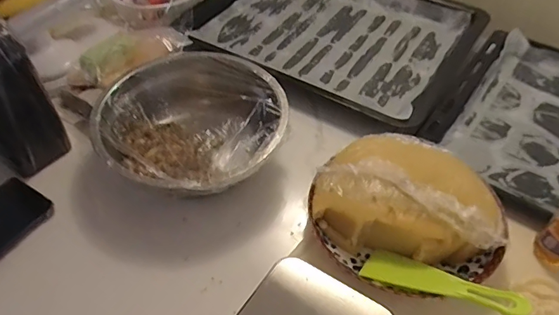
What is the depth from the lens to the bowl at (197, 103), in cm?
51.8
